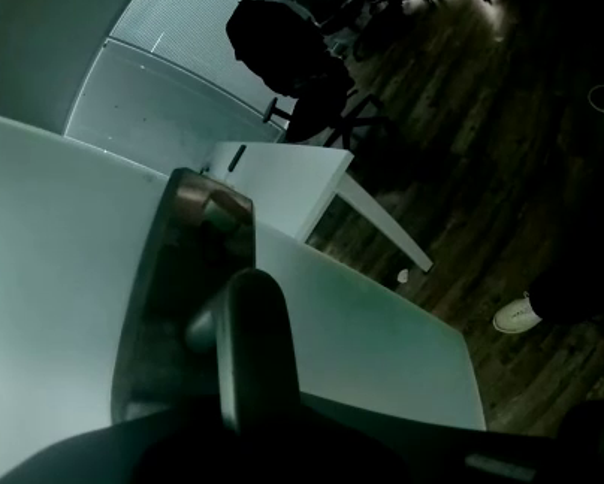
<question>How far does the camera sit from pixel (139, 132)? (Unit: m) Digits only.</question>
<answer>1.932</answer>
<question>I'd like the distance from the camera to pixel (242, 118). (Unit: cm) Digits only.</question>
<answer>243.0</answer>
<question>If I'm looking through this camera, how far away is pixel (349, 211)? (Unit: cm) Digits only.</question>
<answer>151.2</answer>
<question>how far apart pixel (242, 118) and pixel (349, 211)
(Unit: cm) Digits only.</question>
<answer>179.7</answer>
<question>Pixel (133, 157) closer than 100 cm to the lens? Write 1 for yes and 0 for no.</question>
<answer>0</answer>
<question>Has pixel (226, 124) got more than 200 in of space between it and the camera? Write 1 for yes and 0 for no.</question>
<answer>0</answer>
